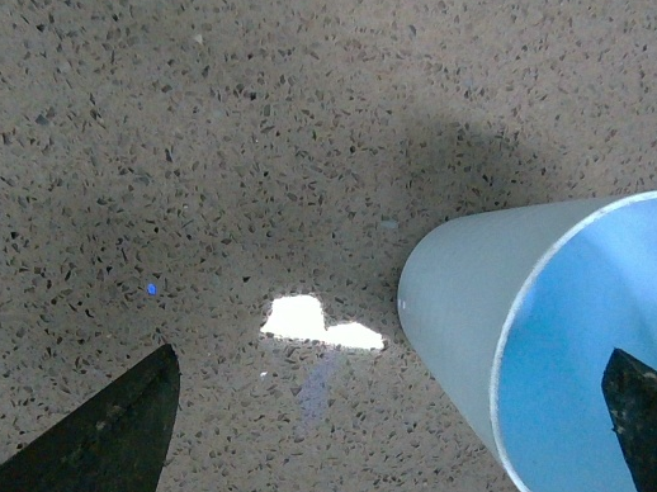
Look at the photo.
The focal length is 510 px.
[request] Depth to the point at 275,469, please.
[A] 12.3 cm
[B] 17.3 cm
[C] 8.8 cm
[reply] B
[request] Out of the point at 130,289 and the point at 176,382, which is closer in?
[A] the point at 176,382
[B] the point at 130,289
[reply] A
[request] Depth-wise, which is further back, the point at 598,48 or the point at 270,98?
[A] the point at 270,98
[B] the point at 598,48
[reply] B
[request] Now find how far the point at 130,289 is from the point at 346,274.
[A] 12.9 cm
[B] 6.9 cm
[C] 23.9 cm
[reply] B
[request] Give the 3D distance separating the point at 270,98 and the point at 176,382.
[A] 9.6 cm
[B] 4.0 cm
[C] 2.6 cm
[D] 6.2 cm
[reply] A
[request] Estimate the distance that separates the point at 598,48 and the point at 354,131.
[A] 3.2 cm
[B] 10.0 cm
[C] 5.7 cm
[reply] B
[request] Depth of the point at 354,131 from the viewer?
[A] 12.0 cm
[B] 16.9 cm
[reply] B
